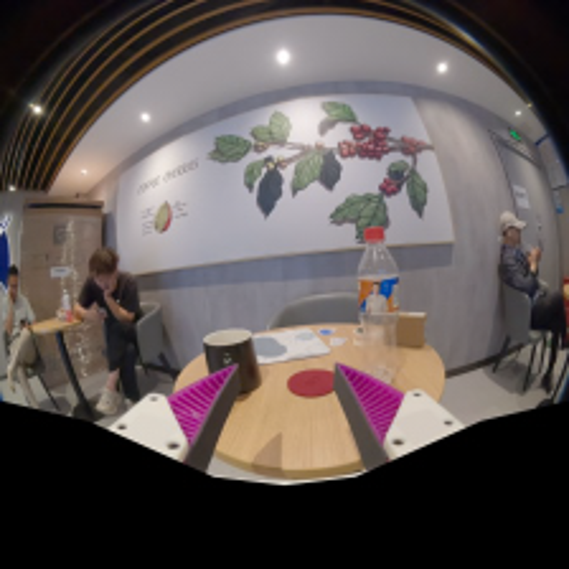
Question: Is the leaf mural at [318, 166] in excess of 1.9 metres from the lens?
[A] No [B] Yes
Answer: A

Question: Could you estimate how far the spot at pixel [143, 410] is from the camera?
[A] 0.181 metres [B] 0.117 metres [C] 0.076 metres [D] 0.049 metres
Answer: C

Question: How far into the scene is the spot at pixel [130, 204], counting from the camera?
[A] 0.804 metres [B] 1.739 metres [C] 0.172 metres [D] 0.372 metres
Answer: B

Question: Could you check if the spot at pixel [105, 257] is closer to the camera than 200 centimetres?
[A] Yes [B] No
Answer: A

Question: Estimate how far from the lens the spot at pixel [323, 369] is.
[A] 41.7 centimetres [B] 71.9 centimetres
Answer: A

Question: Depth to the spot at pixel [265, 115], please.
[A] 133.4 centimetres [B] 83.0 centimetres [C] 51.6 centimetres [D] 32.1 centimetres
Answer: A

